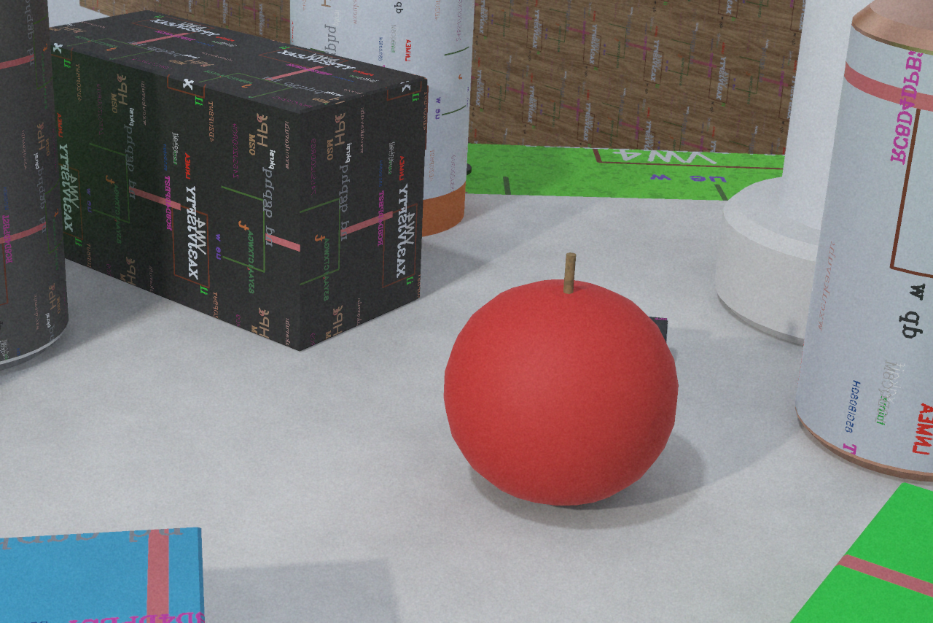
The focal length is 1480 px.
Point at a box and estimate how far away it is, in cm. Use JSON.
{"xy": [240, 173], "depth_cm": 45.6}
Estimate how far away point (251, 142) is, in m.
0.449
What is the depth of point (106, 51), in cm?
48.8
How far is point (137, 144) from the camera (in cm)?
48.3
